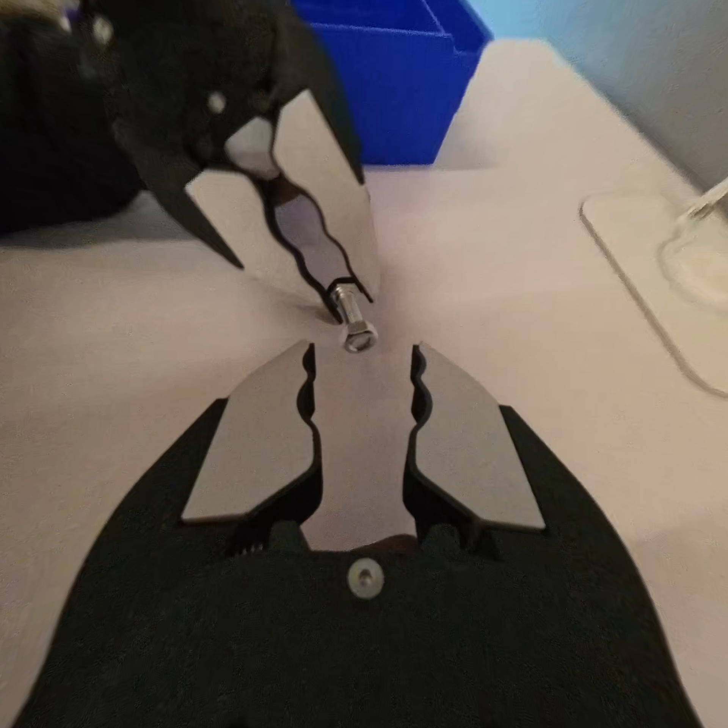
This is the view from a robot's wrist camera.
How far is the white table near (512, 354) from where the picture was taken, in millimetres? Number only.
234

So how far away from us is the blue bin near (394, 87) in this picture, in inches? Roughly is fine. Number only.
10

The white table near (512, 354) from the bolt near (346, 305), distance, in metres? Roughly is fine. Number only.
0.15

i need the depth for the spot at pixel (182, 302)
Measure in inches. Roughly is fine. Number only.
9

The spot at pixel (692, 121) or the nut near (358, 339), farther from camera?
spot at pixel (692, 121)

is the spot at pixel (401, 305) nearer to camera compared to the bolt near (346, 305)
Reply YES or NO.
NO

